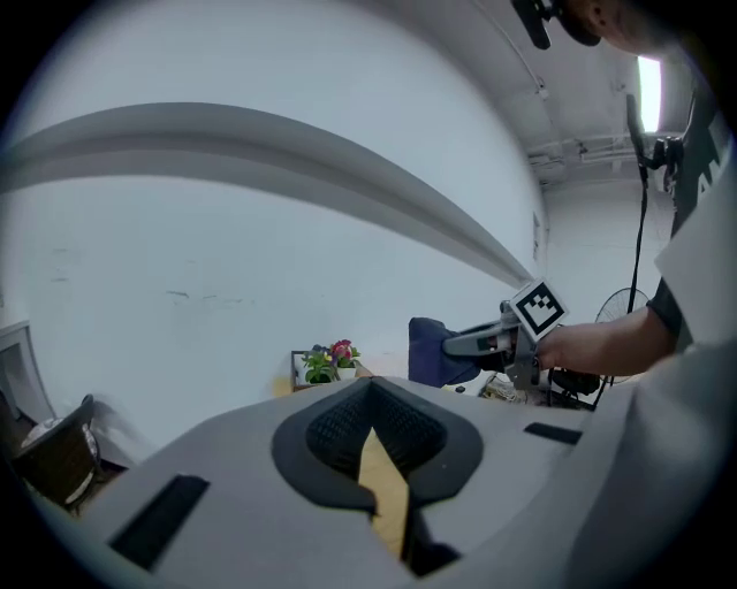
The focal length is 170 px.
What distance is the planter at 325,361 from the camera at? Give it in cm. 44.5
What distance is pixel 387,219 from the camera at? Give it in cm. 66.7
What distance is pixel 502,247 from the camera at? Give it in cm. 95.2
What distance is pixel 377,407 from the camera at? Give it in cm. 9.5
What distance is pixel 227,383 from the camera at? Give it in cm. 43.6
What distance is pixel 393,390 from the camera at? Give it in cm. 8.9
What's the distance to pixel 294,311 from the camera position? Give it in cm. 53.8
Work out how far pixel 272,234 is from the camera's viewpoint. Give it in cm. 47.4
